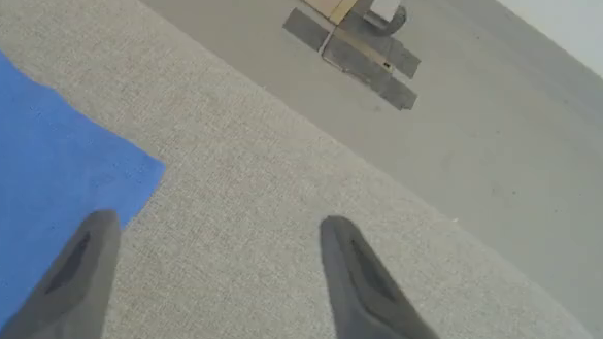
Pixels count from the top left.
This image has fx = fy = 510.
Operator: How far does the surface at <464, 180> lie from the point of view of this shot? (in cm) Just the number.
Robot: 93.1
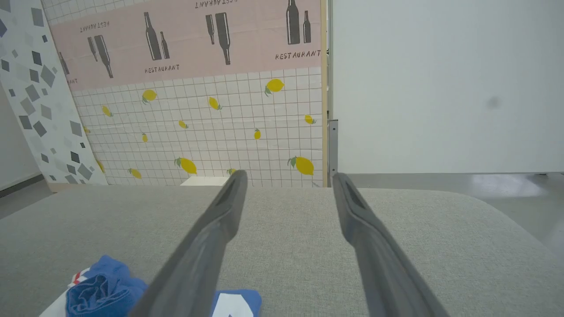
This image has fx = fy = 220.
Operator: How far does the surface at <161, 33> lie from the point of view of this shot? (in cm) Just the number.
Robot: 90.9
